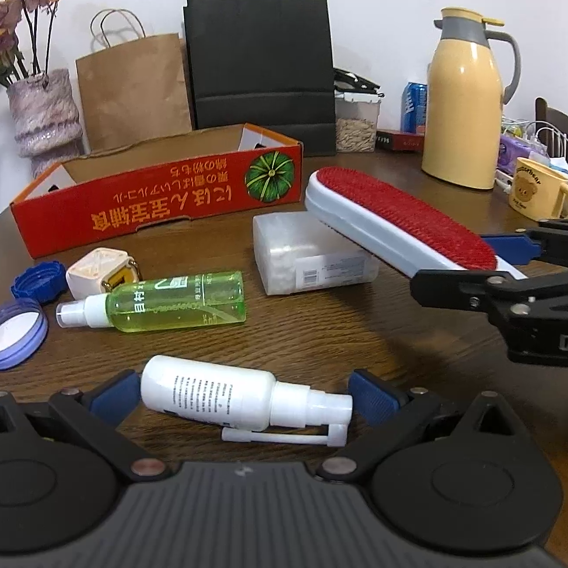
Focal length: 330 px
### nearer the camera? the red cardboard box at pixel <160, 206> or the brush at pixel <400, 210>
The brush, I think.

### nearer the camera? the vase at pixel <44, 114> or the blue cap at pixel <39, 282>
The blue cap, I think.

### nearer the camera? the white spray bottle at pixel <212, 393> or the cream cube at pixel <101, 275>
The white spray bottle, I think.

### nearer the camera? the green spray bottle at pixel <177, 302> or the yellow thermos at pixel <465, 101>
The green spray bottle, I think.

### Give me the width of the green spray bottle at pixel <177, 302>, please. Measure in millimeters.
Best guess: 32 mm.

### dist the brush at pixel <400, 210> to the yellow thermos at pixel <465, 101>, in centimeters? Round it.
Somewhere around 40 cm.

